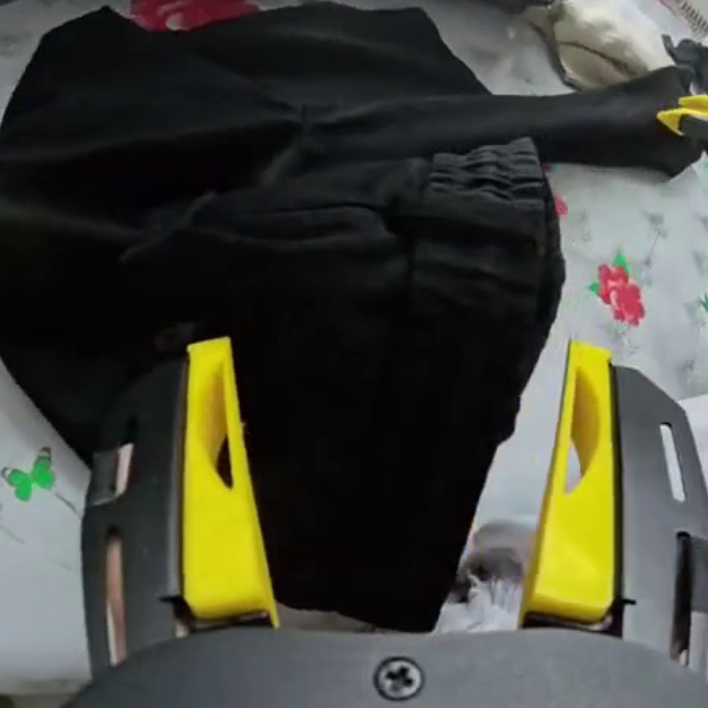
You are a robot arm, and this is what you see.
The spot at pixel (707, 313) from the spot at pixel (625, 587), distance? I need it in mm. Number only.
650
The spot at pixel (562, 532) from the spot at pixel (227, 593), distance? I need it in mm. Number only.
67
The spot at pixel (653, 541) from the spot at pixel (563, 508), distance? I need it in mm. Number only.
21
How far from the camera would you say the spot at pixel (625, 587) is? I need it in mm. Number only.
68
